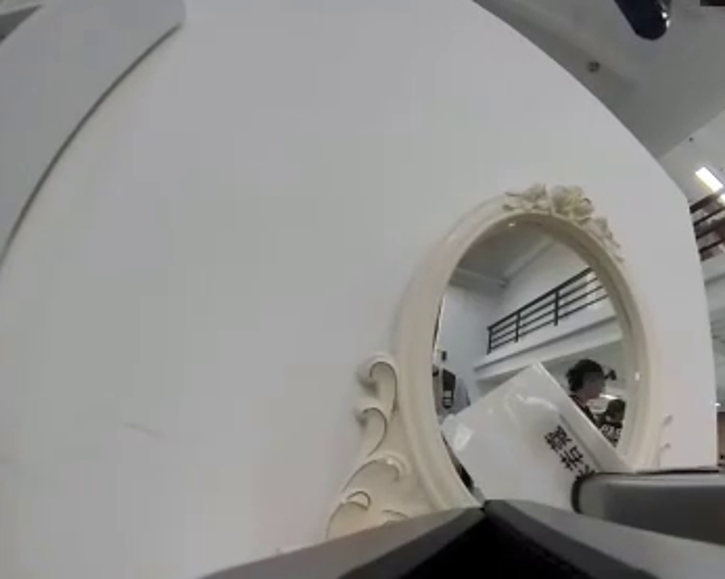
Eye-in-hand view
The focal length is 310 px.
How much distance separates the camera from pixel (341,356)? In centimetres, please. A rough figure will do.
Somewhere near 42 cm.

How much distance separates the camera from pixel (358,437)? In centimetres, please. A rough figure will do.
Somewhere near 38 cm.

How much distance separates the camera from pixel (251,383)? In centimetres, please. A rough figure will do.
Somewhere near 40 cm.

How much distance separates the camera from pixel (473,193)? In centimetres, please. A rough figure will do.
Somewhere near 56 cm.

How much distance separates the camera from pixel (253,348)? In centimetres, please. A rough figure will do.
Somewhere near 42 cm.

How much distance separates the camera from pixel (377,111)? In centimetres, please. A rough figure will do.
Somewhere near 62 cm.

